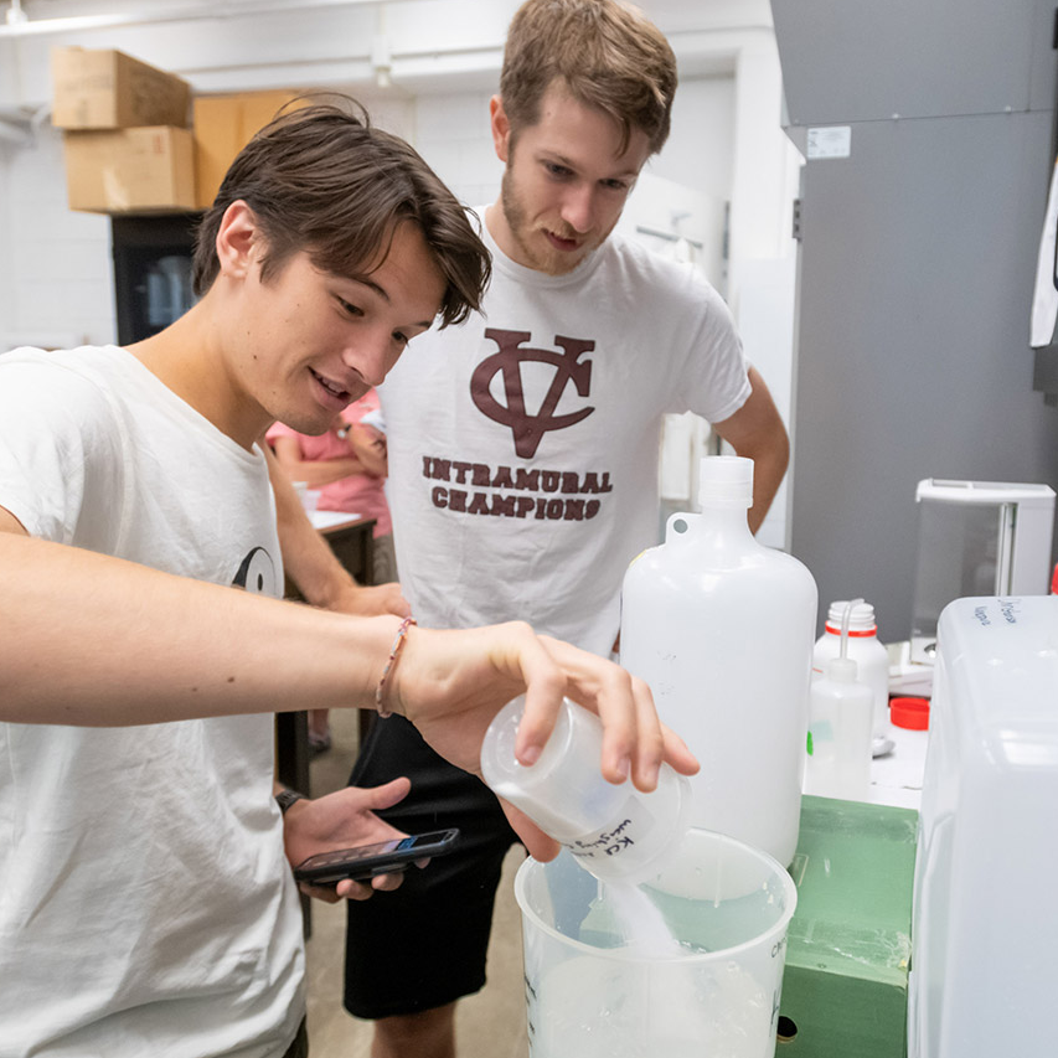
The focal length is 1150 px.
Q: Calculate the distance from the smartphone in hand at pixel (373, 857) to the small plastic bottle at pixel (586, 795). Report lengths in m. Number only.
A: 0.400
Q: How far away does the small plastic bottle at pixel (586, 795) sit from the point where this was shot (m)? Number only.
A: 0.728
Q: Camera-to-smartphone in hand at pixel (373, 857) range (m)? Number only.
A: 1.047
